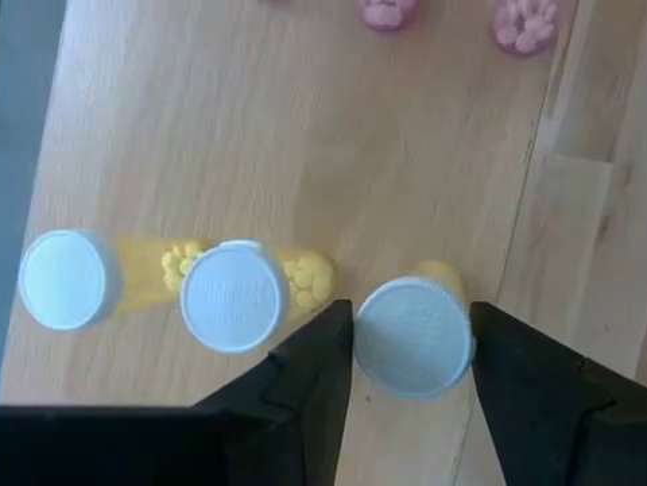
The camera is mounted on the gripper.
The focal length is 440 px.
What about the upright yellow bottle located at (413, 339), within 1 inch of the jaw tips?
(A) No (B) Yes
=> (B) Yes
